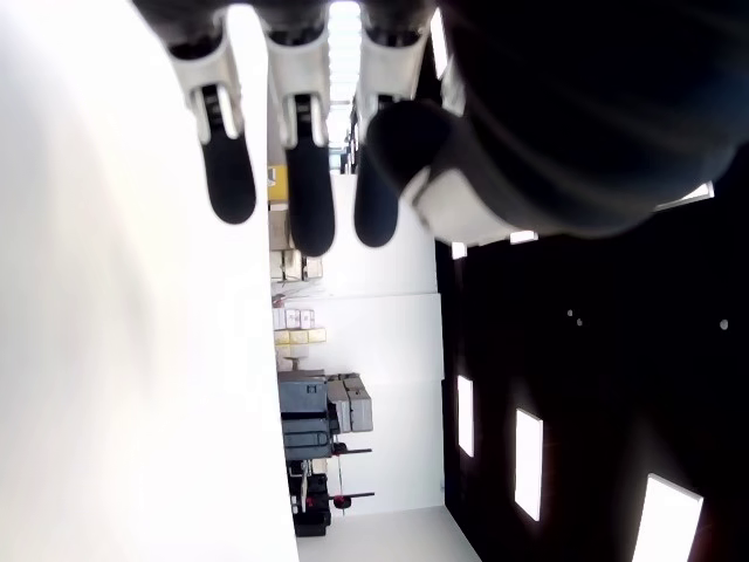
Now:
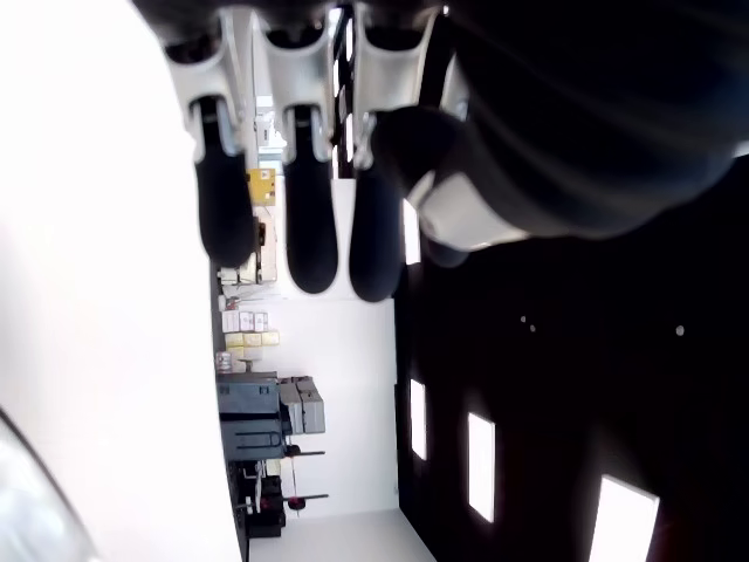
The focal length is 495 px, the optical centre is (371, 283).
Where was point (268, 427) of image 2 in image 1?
[316, 427]
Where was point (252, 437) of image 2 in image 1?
[299, 436]
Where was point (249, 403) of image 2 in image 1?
[297, 402]
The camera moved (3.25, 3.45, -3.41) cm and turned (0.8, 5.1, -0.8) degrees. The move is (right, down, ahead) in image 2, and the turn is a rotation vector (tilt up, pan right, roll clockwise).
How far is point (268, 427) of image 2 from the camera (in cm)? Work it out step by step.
In image 1: (316, 427)
Lens distortion: too large to triangulate
Depth ≈ 409.1 cm
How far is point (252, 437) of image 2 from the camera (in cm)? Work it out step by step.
In image 1: (299, 436)
Lens distortion: too large to triangulate
Depth ≈ 405.3 cm
